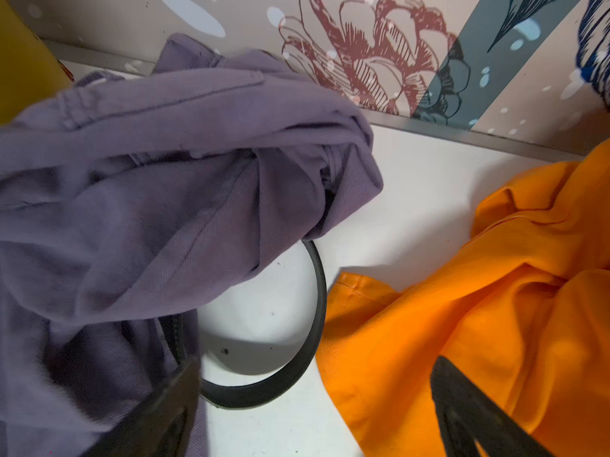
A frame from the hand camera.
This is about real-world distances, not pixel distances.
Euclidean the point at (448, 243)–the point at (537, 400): 14.2 cm
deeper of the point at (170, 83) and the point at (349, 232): the point at (349, 232)
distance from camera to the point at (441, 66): 28.8 cm
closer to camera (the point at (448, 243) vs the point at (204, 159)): the point at (204, 159)
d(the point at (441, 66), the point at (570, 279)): 23.9 cm
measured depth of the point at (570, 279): 21.4 cm
